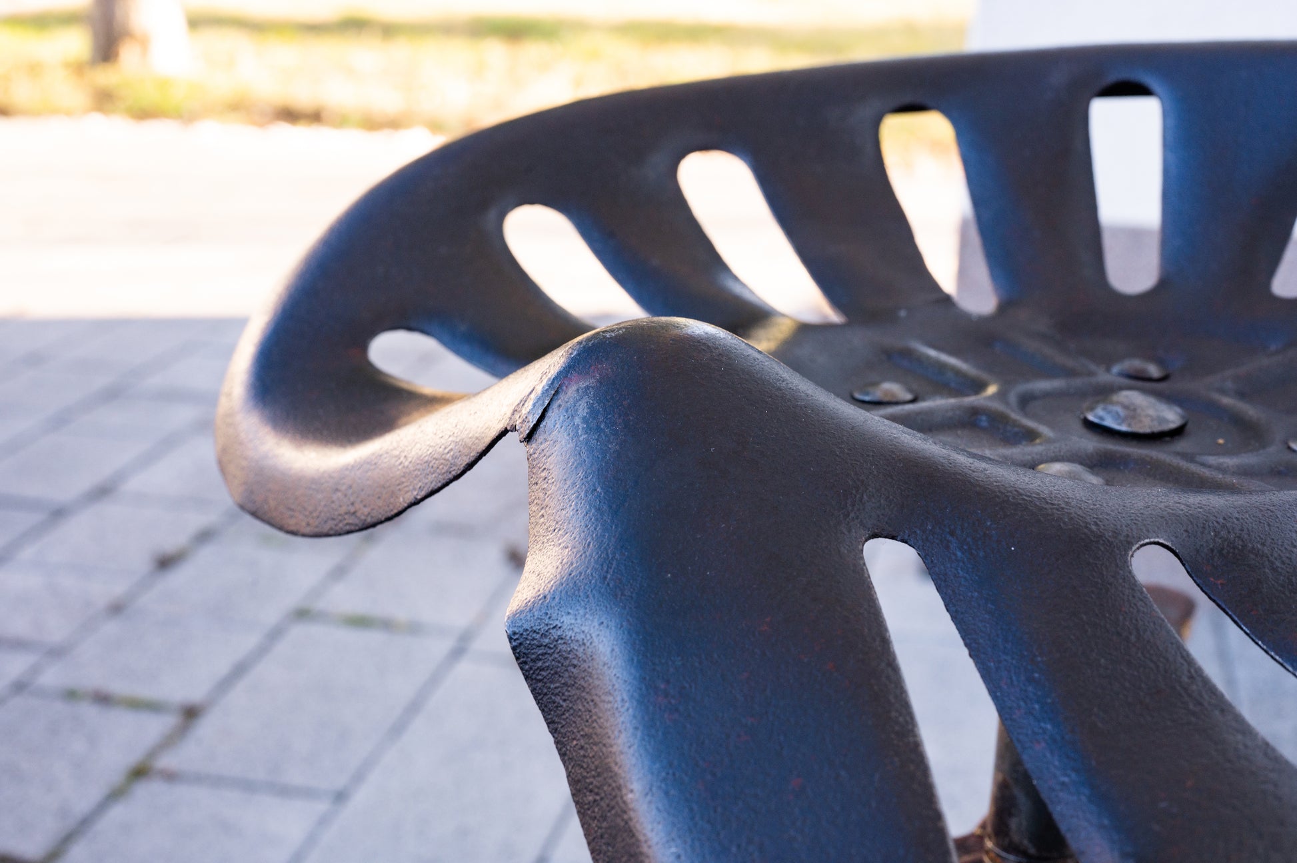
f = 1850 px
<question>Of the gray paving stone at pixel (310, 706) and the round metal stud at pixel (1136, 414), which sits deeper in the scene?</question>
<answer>Looks like the gray paving stone.</answer>
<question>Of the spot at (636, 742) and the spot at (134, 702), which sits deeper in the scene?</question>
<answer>Looks like the spot at (134, 702).</answer>
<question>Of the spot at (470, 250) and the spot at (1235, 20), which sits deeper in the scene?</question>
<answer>Looks like the spot at (1235, 20).</answer>
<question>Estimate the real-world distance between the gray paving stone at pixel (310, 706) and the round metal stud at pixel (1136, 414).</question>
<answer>Roughly 0.71 m.</answer>
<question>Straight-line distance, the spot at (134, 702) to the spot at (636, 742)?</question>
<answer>0.79 m</answer>
